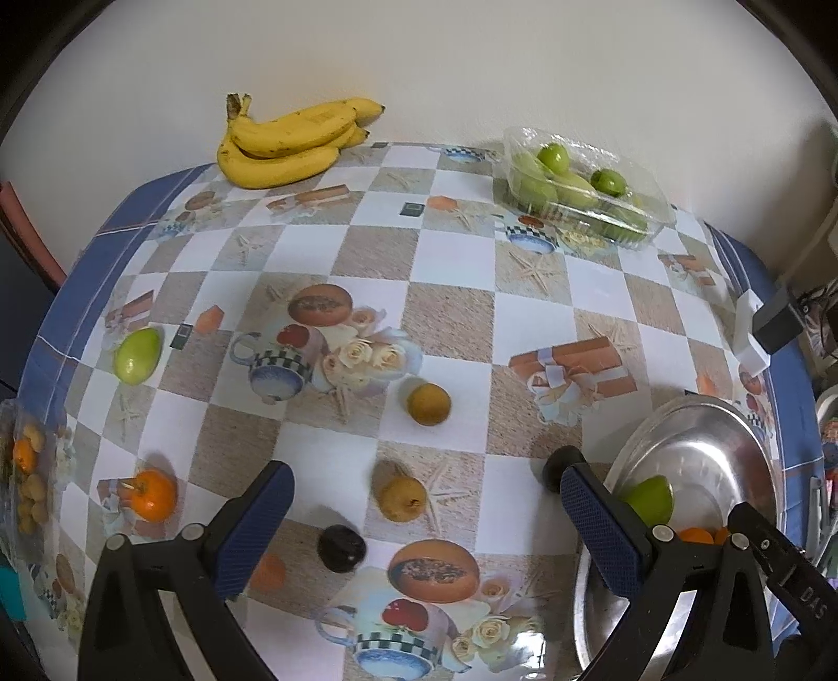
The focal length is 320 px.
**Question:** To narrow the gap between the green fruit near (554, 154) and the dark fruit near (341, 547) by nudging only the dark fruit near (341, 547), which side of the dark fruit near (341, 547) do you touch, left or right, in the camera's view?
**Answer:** Left

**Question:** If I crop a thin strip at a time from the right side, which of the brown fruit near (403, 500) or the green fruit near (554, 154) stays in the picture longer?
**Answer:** The brown fruit

